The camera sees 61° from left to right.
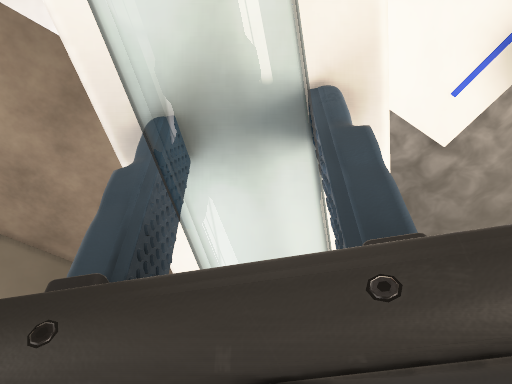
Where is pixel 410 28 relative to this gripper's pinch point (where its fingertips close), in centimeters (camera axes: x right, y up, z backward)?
(24.5, 23.3, -52.9)

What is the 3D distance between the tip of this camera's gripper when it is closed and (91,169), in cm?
177.5

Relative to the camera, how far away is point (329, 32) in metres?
0.131

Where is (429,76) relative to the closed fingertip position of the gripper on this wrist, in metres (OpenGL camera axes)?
(0.295, 0.171, -0.578)

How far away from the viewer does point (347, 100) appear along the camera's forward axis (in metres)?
0.145

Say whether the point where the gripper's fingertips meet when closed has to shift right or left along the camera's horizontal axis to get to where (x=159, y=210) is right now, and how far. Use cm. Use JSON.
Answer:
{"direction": "left", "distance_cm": 2.3}

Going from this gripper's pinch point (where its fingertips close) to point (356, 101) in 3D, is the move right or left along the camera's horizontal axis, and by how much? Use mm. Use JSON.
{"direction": "right", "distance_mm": 37}

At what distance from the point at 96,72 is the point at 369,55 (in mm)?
86

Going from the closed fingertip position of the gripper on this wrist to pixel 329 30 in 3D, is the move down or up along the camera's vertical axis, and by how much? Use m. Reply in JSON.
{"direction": "up", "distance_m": 0.026}

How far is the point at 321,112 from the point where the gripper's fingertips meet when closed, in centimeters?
3.2

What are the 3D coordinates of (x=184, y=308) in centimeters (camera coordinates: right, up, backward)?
(-1.0, -1.7, -6.4)

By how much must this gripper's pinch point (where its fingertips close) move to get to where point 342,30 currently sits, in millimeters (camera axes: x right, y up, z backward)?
(30, 26, 20)

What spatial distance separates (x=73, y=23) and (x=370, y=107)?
0.318ft

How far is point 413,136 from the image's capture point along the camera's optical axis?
2.674 ft

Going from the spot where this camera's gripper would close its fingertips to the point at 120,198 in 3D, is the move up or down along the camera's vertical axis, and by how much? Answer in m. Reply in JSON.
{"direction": "down", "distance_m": 0.024}

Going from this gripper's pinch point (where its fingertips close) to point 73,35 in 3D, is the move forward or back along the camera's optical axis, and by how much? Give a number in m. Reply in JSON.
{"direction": "back", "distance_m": 0.020}

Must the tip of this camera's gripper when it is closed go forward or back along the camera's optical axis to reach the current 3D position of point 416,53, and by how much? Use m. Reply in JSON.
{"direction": "forward", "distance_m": 0.554}

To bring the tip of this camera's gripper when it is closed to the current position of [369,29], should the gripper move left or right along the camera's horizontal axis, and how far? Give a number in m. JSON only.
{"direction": "right", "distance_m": 0.038}

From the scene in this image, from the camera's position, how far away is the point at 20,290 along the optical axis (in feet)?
6.154

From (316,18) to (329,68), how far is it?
0.054ft
